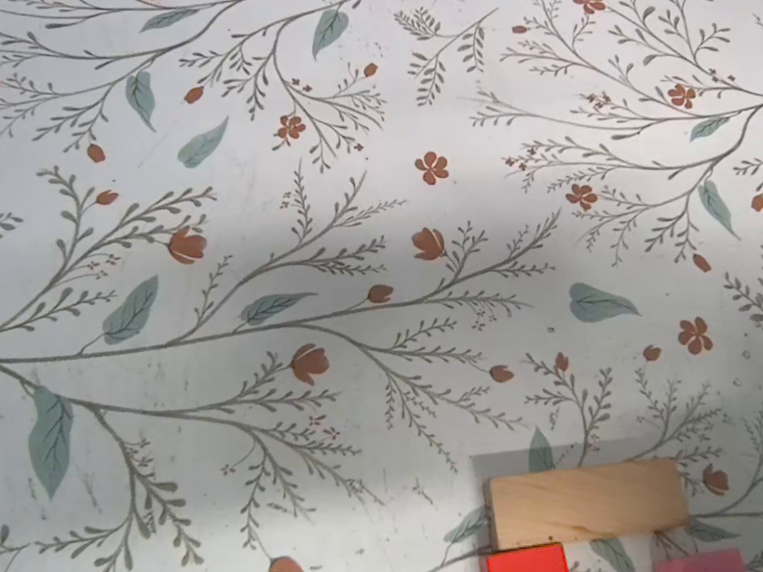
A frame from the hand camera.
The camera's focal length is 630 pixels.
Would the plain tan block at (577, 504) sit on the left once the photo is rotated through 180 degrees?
yes
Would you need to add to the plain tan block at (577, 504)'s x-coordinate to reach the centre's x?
no
